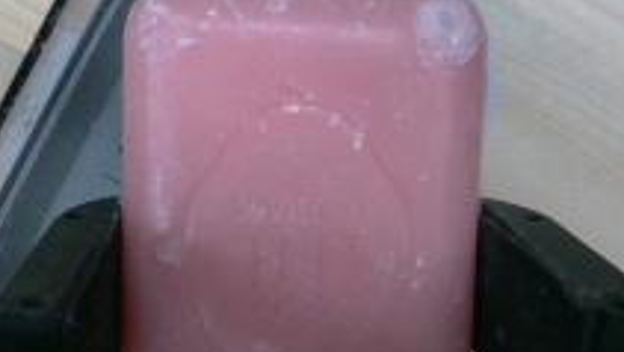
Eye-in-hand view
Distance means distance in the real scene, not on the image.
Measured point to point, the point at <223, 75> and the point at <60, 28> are 3.1 inches apart.
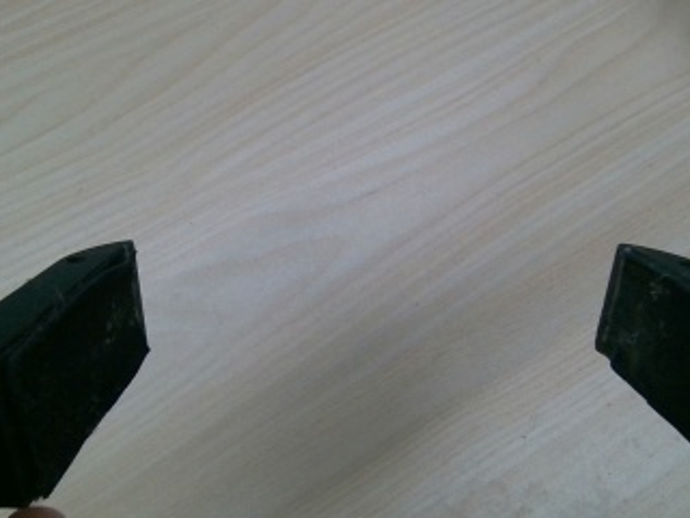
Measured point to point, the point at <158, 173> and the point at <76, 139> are 1.8 inches apart.
